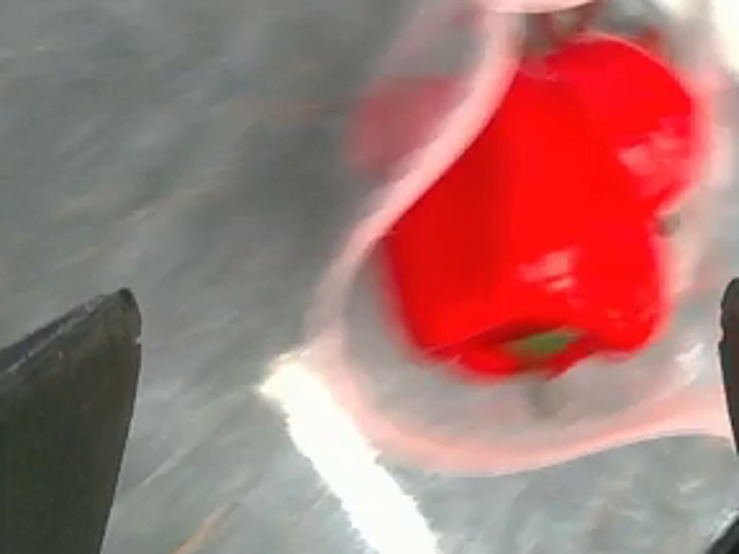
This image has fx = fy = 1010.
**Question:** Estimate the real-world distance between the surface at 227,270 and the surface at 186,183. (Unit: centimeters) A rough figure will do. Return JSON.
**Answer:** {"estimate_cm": 4}

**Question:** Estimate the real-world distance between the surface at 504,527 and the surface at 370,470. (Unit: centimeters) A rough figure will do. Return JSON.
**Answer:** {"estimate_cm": 7}

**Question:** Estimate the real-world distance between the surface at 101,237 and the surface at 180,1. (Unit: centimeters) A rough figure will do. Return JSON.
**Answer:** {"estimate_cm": 11}

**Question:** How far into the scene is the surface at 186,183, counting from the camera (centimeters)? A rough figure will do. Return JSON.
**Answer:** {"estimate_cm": 42}

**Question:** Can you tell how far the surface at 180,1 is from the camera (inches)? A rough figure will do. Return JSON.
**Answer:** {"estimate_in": 17}

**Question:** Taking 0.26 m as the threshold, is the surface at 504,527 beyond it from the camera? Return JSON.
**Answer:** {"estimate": true}

